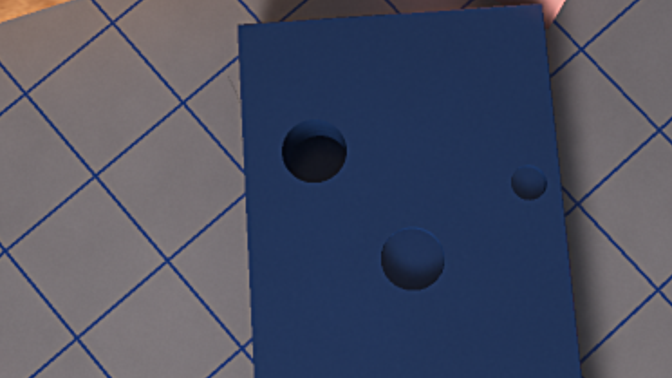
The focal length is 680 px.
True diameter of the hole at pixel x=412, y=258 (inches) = 0.9 inches
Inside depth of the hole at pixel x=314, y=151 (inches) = 0.9 inches
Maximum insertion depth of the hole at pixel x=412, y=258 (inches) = 0.2 inches
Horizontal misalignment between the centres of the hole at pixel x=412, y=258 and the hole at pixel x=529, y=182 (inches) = 1.9 inches
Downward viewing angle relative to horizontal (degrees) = 78 deg
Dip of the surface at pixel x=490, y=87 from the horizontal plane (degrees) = 0 deg
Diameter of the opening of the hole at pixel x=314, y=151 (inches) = 0.9 inches
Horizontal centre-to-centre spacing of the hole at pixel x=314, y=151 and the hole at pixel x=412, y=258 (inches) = 2.0 inches
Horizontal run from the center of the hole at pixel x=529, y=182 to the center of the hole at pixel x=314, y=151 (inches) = 3.0 inches
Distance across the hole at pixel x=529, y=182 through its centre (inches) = 0.5 inches
